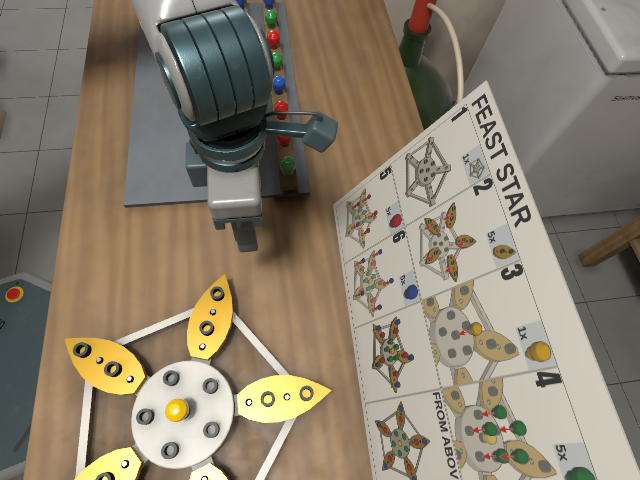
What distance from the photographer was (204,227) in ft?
2.143

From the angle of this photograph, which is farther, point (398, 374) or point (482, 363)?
point (398, 374)

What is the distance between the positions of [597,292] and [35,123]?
95.33 inches

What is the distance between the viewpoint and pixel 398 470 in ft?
1.580

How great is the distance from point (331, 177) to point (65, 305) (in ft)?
1.483

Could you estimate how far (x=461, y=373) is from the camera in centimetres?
43.3

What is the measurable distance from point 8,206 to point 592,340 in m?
2.271

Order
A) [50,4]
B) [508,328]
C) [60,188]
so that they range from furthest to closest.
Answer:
[50,4], [60,188], [508,328]

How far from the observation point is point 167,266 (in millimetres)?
620

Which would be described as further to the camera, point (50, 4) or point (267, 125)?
point (50, 4)

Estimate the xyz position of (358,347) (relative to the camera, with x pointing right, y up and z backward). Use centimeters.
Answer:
(5.4, -15.1, -57.4)

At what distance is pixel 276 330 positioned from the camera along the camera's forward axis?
590mm

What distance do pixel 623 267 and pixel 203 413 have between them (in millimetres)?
1800

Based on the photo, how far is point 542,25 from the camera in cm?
117.2

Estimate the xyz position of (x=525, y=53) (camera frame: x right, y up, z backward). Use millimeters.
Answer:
(630, 572, -1255)

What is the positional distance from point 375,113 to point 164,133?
0.389 metres

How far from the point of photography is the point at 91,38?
816 mm

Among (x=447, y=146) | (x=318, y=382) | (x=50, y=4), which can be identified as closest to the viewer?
(x=447, y=146)

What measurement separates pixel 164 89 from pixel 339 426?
65.1 centimetres

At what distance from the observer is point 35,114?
5.841 feet

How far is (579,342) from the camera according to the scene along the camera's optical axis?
0.345 m

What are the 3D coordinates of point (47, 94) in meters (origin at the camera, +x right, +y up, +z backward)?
(-1.220, 0.651, -1.833)

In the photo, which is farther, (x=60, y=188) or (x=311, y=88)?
(x=60, y=188)
